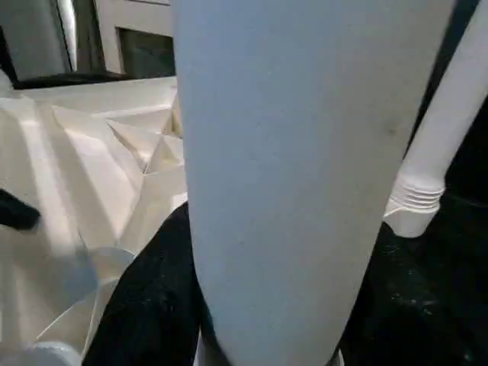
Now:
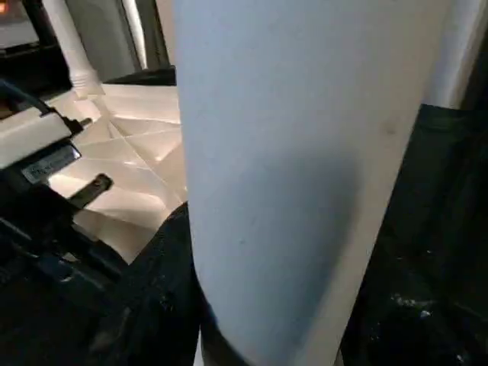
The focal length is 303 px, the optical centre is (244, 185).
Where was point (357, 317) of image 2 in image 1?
on the gripper
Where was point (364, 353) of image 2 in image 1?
on the gripper
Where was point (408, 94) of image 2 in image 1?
on the gripper
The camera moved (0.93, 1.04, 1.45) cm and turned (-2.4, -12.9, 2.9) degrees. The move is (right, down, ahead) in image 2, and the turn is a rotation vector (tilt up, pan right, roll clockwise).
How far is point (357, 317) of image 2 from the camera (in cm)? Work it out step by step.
In image 1: it moves with the camera, so can't triangulate
Estimated depth ≈ 7.2 cm
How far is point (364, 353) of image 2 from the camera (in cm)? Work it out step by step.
In image 1: it moves with the camera, so can't triangulate
Estimated depth ≈ 6.9 cm
